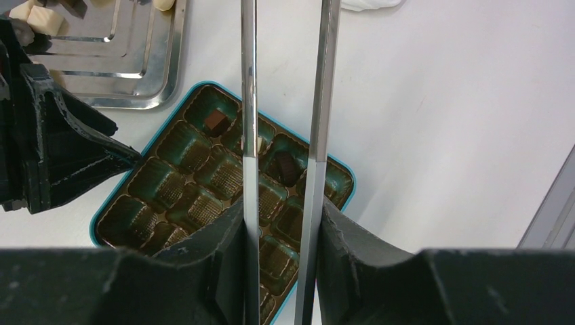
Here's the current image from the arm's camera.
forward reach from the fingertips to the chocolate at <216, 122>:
0.134 meters.
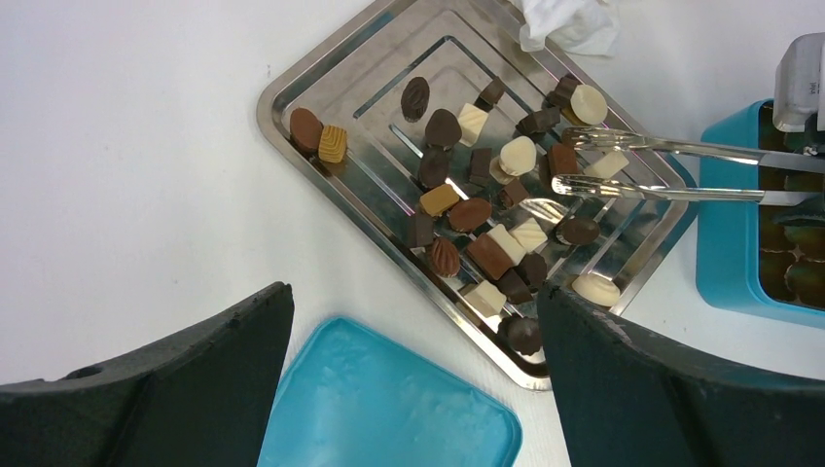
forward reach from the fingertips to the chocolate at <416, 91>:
0.248 meters.
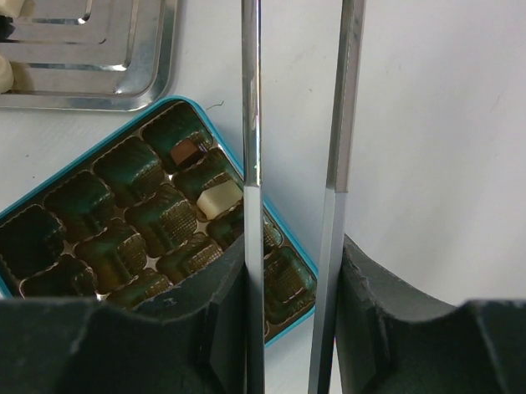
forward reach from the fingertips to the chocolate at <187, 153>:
0.114 meters.
